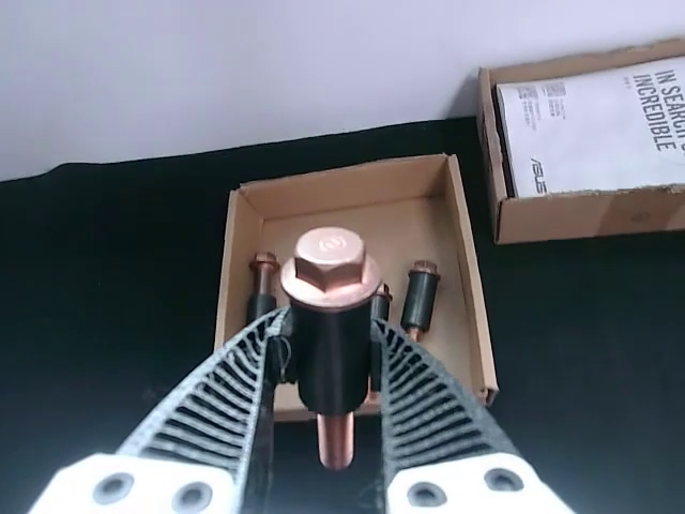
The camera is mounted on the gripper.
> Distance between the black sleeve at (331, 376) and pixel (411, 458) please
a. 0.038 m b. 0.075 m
a.
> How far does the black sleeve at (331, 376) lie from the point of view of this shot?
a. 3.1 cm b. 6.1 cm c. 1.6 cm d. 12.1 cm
d.
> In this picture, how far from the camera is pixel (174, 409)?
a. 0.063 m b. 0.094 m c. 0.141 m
b.
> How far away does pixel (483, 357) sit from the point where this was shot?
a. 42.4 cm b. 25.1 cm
b.
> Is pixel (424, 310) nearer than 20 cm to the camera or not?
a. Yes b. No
b.
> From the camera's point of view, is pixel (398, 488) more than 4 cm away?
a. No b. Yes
b.
